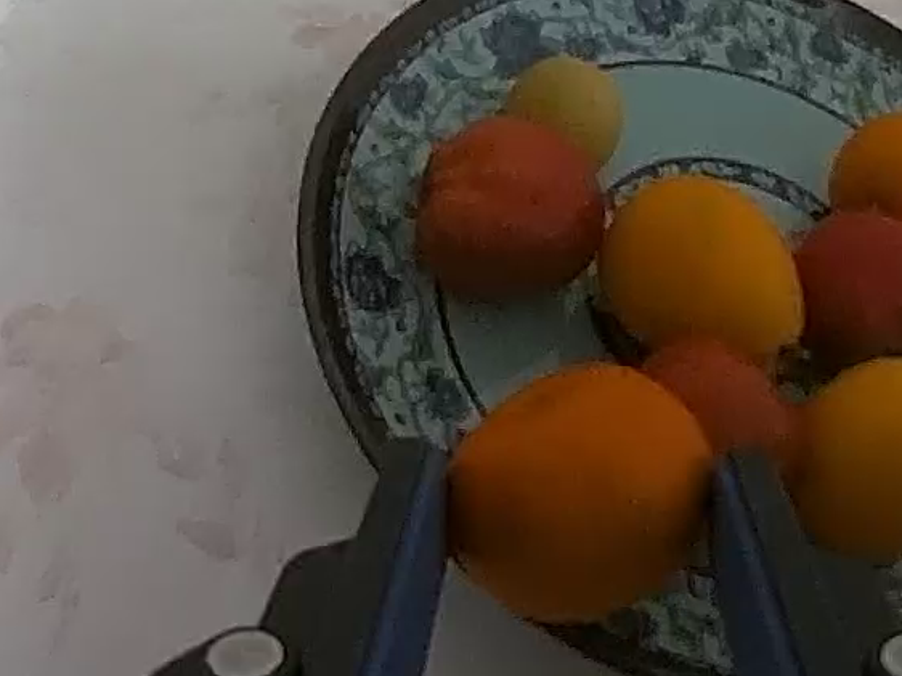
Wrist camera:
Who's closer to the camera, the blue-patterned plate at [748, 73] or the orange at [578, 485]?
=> The orange, I think.
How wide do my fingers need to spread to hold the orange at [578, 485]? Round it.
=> Somewhere near 3 cm.
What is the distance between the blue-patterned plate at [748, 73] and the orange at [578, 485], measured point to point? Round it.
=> They're about 14 cm apart.
